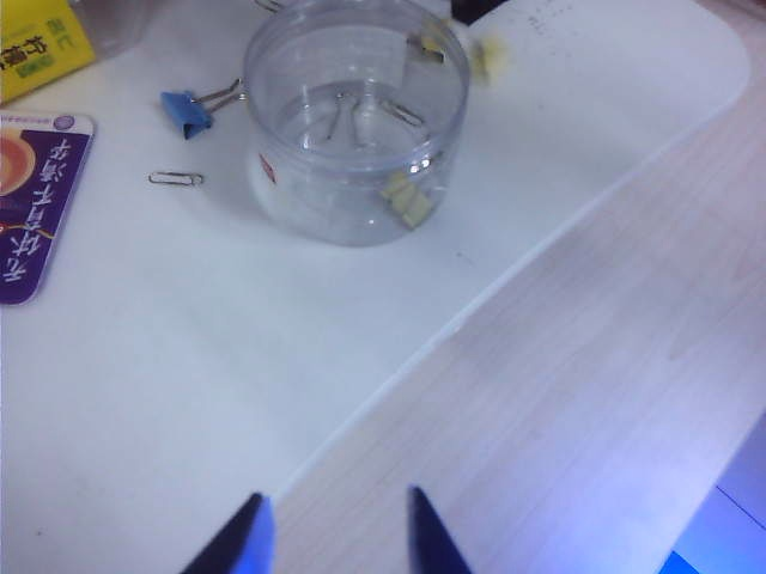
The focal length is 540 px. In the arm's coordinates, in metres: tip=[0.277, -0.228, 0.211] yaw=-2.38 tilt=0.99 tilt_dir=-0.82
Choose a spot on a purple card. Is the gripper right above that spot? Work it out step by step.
Purple card: pixel (36, 196)
Where the gripper would land: (363, 551)
Gap right in the picture ≈ -0.167 m
Gap up in the picture ≈ 0.152 m
Picture right, in the arm's axes = (cos(yaw), sin(yaw)) = (cos(-2.38), sin(-2.38)) = (-0.724, -0.690)
Picture up, in the arm's axes = (-sin(yaw), cos(yaw)) = (0.690, -0.724)
Move = gap right × picture right + gap up × picture up = -0.167 × (-0.724, -0.690) + 0.152 × (0.690, -0.724) = (0.226, 0.005) m
Goal = tip + move = (0.277, -0.228) + (0.226, 0.005) = (0.503, -0.223) m
Length of the move = √(0.226² + 0.005²) = 0.226 m
Lined up (within 0.02 m)? 0.226 ≥ 0.02, so no
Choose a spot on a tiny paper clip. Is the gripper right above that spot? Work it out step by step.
Tiny paper clip: pixel (177, 179)
Where the gripper would land: (363, 551)
Gap right in the picture ≈ -0.103 m
Gap up in the picture ≈ 0.170 m
Picture right, in the arm's axes = (cos(yaw), sin(yaw)) = (cos(-2.38), sin(-2.38)) = (-0.724, -0.690)
Picture up, in the arm's axes = (-sin(yaw), cos(yaw)) = (0.690, -0.724)
Move = gap right × picture right + gap up × picture up = -0.103 × (-0.724, -0.690) + 0.170 × (0.690, -0.724) = (0.192, -0.052) m
Goal = tip + move = (0.277, -0.228) + (0.192, -0.052) = (0.469, -0.280) m
Length of the move = √(0.192² + (-0.052)²) = 0.199 m
Lined up (within 0.02 m)? 0.199 ≥ 0.02, so no
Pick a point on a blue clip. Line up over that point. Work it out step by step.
Blue clip: pixel (184, 113)
Where the gripper would land: (363, 551)
Gap right in the picture ≈ -0.103 m
Gap up in the picture ≈ 0.206 m
Picture right, in the arm's axes = (cos(yaw), sin(yaw)) = (cos(-2.38), sin(-2.38)) = (-0.724, -0.690)
Picture up, in the arm's axes = (-sin(yaw), cos(yaw)) = (0.690, -0.724)
Move = gap right × picture right + gap up × picture up = -0.103 × (-0.724, -0.690) + 0.206 × (0.690, -0.724) = (0.217, -0.078) m
Goal = tip + move = (0.277, -0.228) + (0.217, -0.078) = (0.494, -0.306) m
Length of the move = √(0.217² + (-0.078)²) = 0.231 m
Lined up before moving (within 0.02 m)? 0.231 ≥ 0.02, so no
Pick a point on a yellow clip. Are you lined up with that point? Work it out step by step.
Yellow clip: pixel (407, 199)
Where the gripper would land: (363, 551)
Gap right in the picture ≈ 0.017 m
Gap up in the picture ≈ 0.167 m
Picture right, in the arm's axes = (cos(yaw), sin(yaw)) = (cos(-2.38), sin(-2.38)) = (-0.724, -0.690)
Picture up, in the arm's axes = (-sin(yaw), cos(yaw)) = (0.690, -0.724)
Move = gap right × picture right + gap up × picture up = 0.017 × (-0.724, -0.690) + 0.167 × (0.690, -0.724) = (0.103, -0.133) m
Goal = tip + move = (0.277, -0.228) + (0.103, -0.133) = (0.380, -0.361) m
Length of the move = √(0.103² + (-0.133)²) = 0.168 m
Lined up (within 0.02 m)? 0.168 ≥ 0.02, so no
